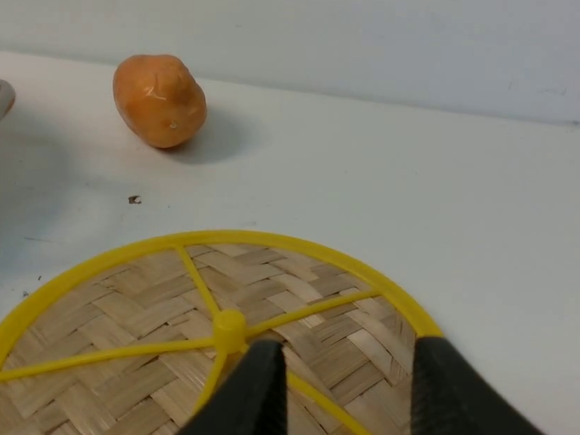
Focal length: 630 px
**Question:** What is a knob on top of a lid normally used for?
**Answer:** It is normally used for gripping the lid to lift it off or put it back.

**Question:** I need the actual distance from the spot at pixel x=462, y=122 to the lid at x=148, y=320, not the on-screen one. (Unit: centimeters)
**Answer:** 37.8

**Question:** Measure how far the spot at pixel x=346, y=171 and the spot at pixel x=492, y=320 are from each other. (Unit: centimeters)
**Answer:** 17.5

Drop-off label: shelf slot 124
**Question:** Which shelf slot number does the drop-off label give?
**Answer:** The label gives shelf slot 124.

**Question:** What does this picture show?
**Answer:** A round woven object with a yellow rim and knob lies on a white surface near a lumpy orange-brown item, with dark gripper fingers at the bottom edge.

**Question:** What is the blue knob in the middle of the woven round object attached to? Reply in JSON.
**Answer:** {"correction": "The knob is yellow, not blue.", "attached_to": "the yellow bars that cross the woven surface"}

